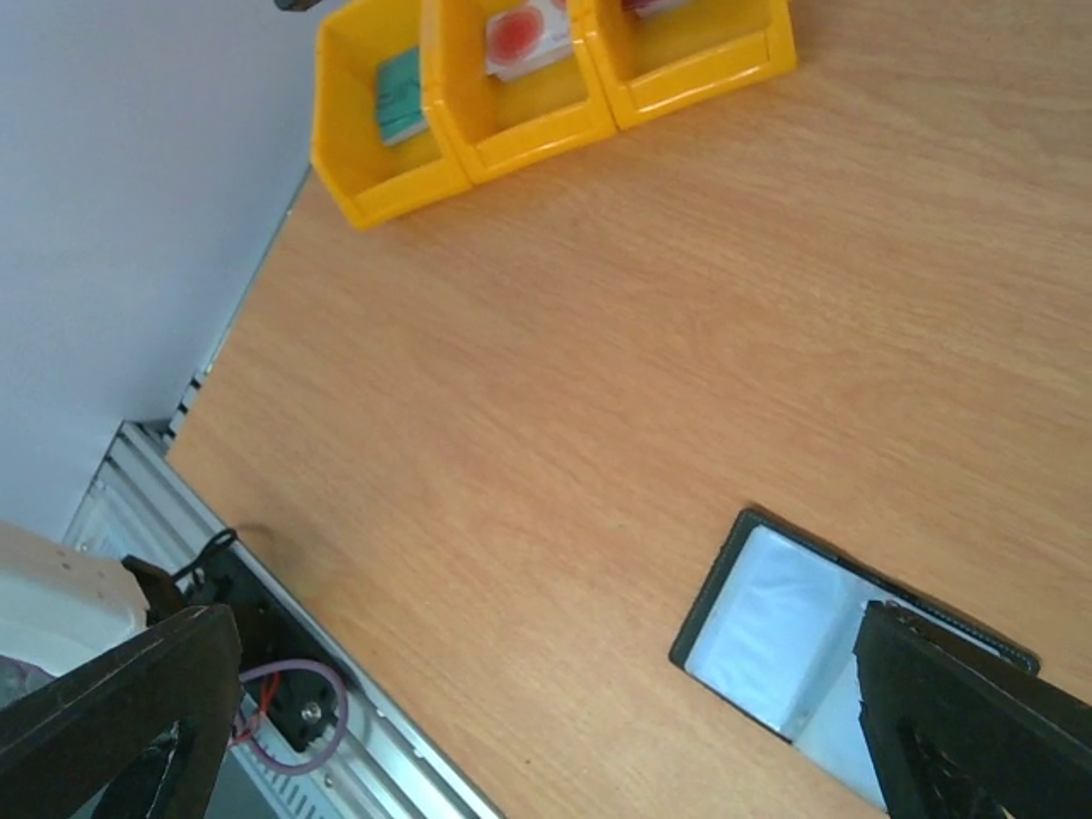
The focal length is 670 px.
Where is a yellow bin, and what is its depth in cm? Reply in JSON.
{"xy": [666, 43], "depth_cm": 48.7}
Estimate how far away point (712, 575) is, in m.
0.40
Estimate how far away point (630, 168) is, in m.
0.48
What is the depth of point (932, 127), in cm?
39.3
